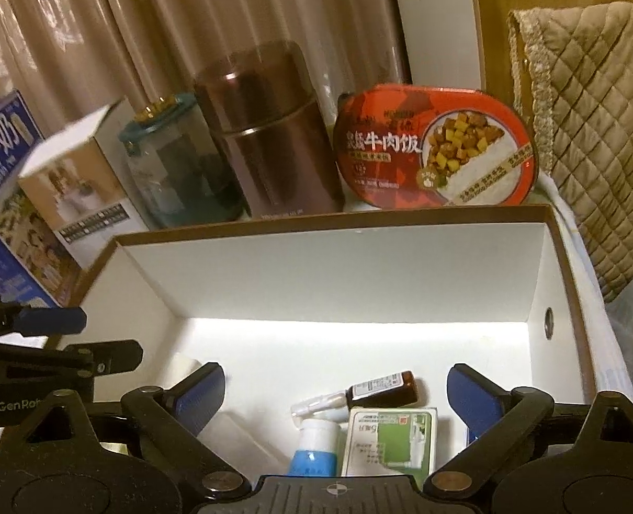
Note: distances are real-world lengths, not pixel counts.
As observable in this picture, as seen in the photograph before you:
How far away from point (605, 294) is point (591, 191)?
219mm

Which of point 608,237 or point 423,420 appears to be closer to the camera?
point 423,420

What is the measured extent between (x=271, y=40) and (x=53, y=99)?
92.3cm

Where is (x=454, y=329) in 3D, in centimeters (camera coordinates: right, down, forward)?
(10.8, 5.6, 28.8)

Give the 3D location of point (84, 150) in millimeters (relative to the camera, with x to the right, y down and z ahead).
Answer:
(-255, -119, 364)

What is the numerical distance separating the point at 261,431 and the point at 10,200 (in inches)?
16.41

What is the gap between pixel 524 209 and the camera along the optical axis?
0.204 metres

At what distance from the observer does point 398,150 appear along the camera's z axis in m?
0.368

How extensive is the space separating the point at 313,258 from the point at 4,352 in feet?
0.658

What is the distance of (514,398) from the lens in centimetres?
8.6

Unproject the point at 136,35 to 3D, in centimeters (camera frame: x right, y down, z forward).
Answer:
(-58.6, -71.7, 102.0)

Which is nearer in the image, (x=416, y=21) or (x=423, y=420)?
(x=423, y=420)

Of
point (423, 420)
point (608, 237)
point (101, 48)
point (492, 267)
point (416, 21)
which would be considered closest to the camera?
point (423, 420)

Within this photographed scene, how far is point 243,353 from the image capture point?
0.330 m

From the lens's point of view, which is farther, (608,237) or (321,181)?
(608,237)

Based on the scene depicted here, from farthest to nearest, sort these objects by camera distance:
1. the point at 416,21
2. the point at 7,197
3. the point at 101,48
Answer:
the point at 101,48 > the point at 416,21 > the point at 7,197

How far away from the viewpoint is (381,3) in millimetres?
1002

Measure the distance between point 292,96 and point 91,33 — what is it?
1270 mm

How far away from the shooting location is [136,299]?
333 mm

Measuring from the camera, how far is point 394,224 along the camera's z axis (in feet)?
0.766

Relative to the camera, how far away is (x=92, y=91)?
121.2 centimetres

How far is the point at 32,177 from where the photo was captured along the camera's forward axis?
0.369 m

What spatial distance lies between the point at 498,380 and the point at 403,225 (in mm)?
134
